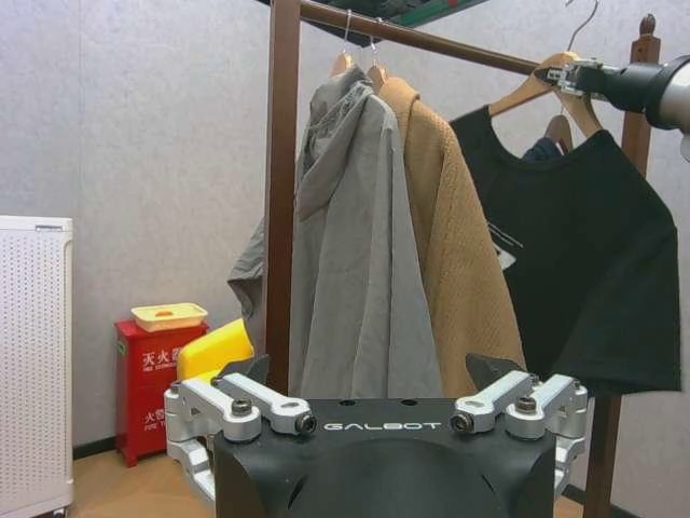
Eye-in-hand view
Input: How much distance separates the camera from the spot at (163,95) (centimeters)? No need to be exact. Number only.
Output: 163
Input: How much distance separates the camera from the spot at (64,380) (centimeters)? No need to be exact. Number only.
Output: 122
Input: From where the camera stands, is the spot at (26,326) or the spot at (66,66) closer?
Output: spot at (26,326)
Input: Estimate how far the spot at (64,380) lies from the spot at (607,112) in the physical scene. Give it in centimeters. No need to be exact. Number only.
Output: 207
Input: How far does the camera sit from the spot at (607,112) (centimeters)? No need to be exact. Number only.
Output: 133
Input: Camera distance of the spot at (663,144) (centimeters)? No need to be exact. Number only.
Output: 127
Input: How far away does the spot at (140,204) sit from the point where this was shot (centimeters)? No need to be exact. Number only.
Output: 159
